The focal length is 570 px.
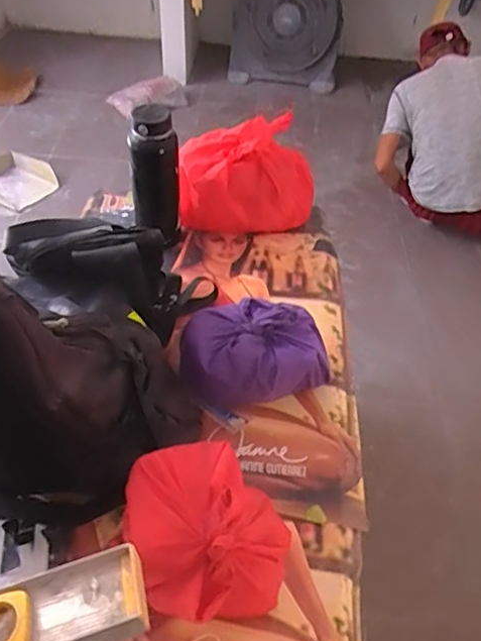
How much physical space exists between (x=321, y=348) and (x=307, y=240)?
0.449 meters

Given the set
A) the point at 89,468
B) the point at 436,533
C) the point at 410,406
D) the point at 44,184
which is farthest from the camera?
the point at 44,184

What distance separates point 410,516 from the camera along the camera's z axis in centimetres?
165.7

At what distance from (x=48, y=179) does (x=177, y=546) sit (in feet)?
8.030

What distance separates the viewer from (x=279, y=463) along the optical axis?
0.871m

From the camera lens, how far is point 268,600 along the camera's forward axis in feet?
2.249

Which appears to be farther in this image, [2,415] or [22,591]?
[2,415]

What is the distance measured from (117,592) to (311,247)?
3.186 feet

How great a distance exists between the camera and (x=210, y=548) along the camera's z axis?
1.912 ft

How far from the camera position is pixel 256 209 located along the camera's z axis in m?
1.225

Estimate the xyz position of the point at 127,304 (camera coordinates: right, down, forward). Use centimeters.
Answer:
(-16.4, -2.4, 83.4)

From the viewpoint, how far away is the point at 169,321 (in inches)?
42.80

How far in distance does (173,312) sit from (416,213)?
1812 millimetres

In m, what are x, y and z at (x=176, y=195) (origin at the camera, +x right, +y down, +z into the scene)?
(-0.133, -0.262, 1.191)

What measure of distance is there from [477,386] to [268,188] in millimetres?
1150

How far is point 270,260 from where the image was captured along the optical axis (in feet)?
4.036

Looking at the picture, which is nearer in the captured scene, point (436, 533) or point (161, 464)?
point (161, 464)

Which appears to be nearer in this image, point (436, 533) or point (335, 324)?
point (335, 324)

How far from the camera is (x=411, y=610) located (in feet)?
4.811

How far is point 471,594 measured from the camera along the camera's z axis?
1.508 m

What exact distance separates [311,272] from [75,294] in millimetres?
564

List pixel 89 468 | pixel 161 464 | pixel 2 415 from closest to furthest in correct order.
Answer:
pixel 2 415 < pixel 161 464 < pixel 89 468

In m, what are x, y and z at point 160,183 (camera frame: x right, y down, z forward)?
(-0.162, -0.278, 1.156)
